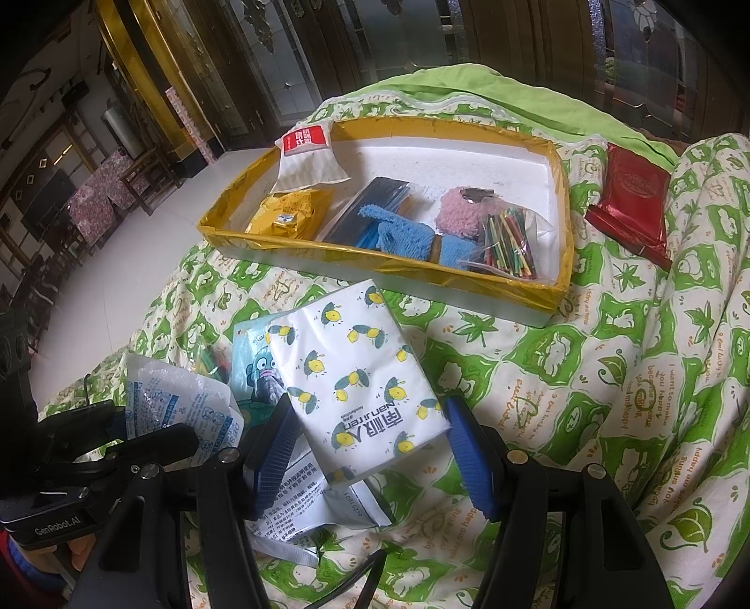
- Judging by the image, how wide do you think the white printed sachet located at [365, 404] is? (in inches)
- 2.0 in
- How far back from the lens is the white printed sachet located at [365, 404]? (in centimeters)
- 10.5 cm
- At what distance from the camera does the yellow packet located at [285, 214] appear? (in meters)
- 0.215 m
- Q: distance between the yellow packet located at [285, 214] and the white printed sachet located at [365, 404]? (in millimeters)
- 176 mm
